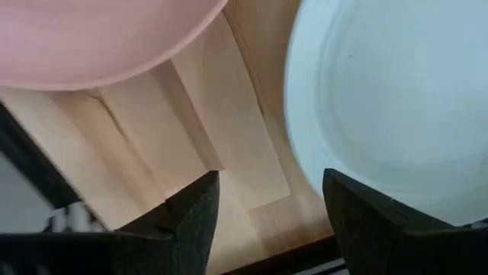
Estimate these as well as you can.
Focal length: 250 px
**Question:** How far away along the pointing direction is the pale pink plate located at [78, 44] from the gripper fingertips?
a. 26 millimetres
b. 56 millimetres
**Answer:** a. 26 millimetres

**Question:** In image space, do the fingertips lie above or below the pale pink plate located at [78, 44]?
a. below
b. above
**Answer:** a. below

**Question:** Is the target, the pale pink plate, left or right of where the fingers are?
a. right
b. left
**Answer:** b. left

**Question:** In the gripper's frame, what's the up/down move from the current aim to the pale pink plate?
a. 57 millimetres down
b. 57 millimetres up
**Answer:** b. 57 millimetres up

